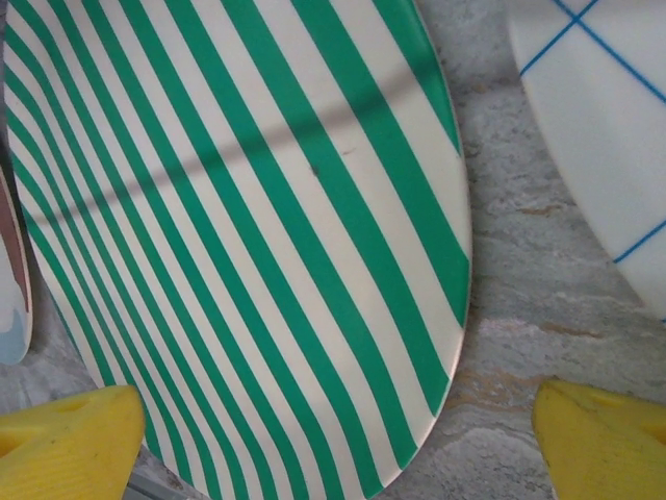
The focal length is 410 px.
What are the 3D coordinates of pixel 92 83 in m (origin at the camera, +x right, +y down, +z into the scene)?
(-0.102, -0.070, 0.170)

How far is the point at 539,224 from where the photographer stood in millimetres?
89

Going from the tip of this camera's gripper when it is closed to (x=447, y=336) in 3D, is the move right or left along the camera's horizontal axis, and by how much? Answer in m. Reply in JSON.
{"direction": "right", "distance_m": 0.027}

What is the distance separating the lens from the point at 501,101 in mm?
87

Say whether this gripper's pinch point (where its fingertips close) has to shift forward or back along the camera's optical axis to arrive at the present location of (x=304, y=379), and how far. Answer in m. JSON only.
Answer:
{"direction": "forward", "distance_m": 0.045}

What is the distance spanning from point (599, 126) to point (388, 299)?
0.062 m

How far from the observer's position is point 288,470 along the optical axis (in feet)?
0.511

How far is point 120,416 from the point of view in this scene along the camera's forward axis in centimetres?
8.5

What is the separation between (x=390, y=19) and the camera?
0.092 m

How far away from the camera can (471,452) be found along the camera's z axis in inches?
4.44

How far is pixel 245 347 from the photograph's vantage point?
6.04 inches

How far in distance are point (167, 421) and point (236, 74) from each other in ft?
0.563

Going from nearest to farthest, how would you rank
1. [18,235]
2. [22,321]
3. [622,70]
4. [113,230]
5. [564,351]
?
[622,70] < [564,351] < [113,230] < [18,235] < [22,321]

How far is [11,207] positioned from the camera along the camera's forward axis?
24.6 centimetres

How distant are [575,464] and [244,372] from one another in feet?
0.374

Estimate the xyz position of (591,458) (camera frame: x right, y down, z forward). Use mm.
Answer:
(48, 39, 75)

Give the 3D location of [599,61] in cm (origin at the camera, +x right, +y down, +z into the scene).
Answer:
(4.7, -3.3, 7.1)

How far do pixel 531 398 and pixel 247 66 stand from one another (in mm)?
120

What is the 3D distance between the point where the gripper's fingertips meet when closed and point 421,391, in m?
0.028

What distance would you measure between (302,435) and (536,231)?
0.107m

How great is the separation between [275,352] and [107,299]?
118 mm

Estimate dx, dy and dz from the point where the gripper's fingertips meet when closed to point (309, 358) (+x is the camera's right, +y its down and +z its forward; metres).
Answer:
(-0.009, 0.000, 0.041)

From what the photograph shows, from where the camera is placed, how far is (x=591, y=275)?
0.280 feet

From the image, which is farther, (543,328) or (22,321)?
(22,321)

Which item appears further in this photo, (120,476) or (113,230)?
(113,230)

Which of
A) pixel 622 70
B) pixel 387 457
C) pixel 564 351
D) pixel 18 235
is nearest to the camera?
pixel 622 70
